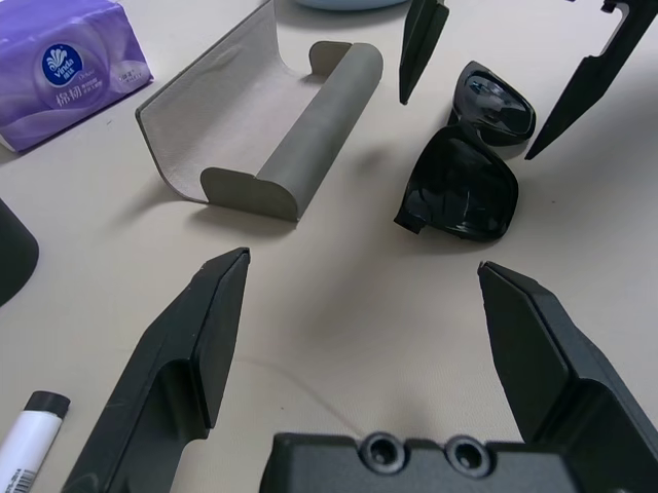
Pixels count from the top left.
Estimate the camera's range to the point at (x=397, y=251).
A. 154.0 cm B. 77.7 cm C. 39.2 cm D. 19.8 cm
D.
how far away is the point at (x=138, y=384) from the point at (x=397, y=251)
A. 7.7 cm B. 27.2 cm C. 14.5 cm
C.
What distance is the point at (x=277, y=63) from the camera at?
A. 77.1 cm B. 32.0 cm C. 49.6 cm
B.
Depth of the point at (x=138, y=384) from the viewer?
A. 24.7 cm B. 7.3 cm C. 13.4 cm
B.
